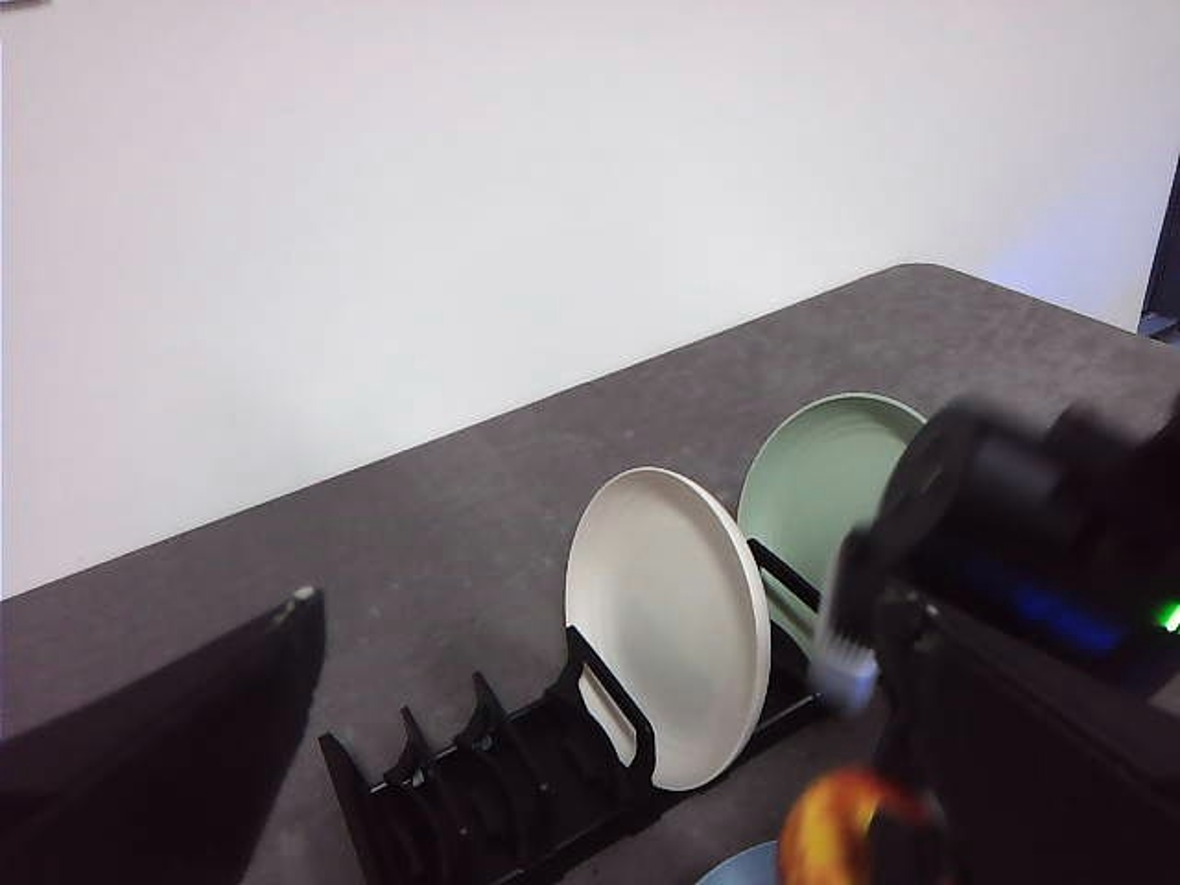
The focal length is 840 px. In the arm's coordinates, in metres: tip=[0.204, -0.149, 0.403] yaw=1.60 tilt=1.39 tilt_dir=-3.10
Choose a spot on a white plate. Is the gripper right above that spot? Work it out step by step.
White plate: at (668, 629)
Where the gripper would land: below the image
Gap right in the image: about 0.017 m
Gap up in the image: about 0.311 m
Image right, in the arm's axes = (cos(yaw), sin(yaw)) = (cos(1.60), sin(1.60)) = (-0.029, 1.000)
Image up, in the arm's axes = (-sin(yaw), cos(yaw)) = (-1.000, -0.029)
Move = gap right * image right + gap up * image up = 0.017 * (-0.029, 1.000) + 0.311 * (-1.000, -0.029) = (-0.311, 0.008) m
Goal = tip + move = (0.204, -0.149) + (-0.311, 0.008) = (-0.107, -0.141) m
Distance to move = sqrt((-0.311)^2 + 0.008^2) = 0.311 m
Lined up (within 0.02 m)? 0.311 >= 0.02, so no
